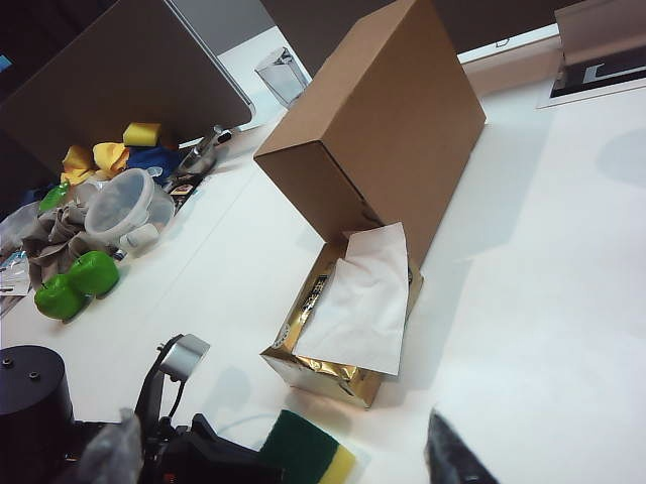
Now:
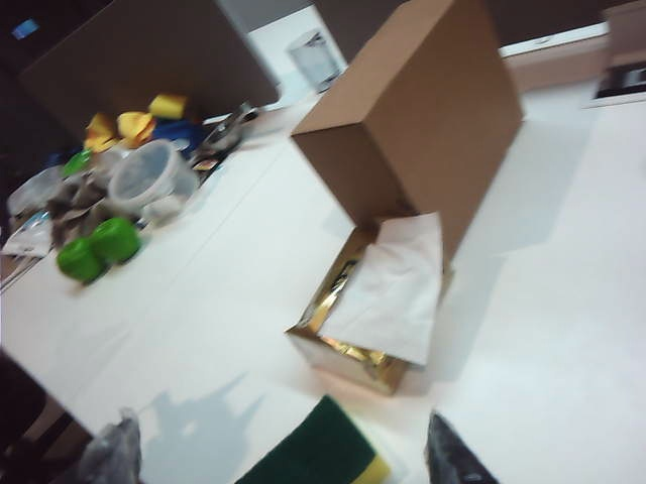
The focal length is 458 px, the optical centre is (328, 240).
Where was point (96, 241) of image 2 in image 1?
[74, 276]
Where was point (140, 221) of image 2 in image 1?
[118, 252]
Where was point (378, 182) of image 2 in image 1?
[340, 196]
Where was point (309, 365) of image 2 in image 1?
[288, 386]
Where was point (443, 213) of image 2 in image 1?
[408, 222]
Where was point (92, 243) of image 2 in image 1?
[70, 278]
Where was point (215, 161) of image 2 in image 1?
[191, 186]
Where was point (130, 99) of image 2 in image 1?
[105, 129]
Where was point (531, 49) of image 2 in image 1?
[489, 54]
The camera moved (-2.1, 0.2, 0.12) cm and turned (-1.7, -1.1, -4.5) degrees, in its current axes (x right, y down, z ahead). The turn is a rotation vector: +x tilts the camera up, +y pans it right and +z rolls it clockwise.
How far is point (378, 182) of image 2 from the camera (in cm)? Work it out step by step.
Match in image 1: (340, 196)
Lens distortion: small
With the camera's turn undone = (340, 196) rotated by (1.7, 1.1, 4.5) degrees = (353, 184)
Shift in x = 353 − 378 = -25 px
Pixels from centre = 353 − 328 = 25 px
Depth = (focal length × move right − pixels from centre × move ahead) ÷ shift = (458 × (-2.1) − 25 × 0.12) ÷ (-25) = (-961.8 − 3) ÷ (-25) = -964.8 ÷ (-25) = 38.6 cm
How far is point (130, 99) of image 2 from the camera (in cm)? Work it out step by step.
Match in image 1: (105, 129)
Lens distortion: small
With the camera's turn undone = (105, 129) rotated by (1.7, 1.1, 4.5) degrees = (124, 99)
Shift in x = 124 − 130 = -6 px, too small to triangulate
Estimated depth ≈ 121.2 cm
